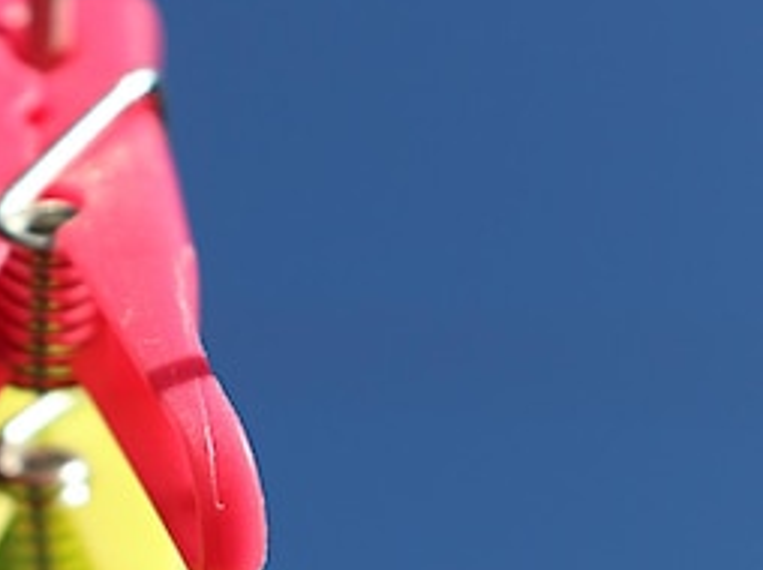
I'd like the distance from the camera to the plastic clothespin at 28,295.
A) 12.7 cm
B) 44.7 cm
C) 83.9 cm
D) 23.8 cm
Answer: B
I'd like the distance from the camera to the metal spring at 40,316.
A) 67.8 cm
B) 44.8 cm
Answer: B
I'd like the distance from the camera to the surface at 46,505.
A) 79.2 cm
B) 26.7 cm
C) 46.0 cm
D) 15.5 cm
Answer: C
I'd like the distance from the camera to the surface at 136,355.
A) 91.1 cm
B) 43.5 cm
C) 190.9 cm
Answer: B
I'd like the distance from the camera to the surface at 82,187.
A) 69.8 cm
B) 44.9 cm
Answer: B
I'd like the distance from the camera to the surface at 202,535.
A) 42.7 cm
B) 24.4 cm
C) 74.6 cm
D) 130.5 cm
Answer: A
